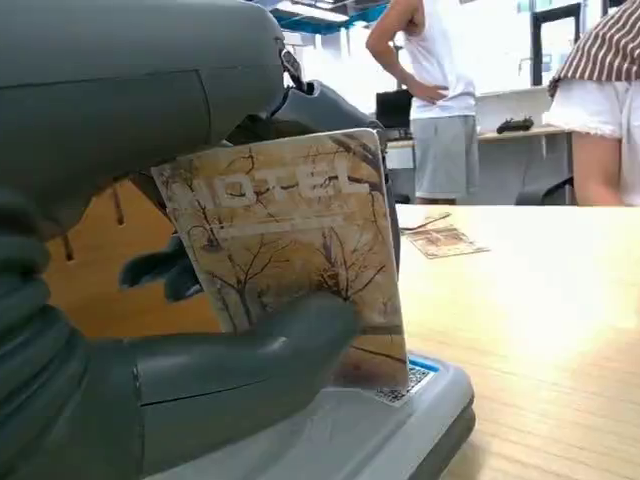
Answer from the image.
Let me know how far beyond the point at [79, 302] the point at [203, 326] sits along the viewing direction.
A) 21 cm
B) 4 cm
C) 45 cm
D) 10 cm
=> B
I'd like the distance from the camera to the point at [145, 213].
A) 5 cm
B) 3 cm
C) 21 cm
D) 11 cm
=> C
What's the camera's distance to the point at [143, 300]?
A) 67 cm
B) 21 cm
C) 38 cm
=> B
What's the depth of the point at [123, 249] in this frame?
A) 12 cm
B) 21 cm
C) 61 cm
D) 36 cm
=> B
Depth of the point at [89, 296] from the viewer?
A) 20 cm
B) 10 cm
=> A
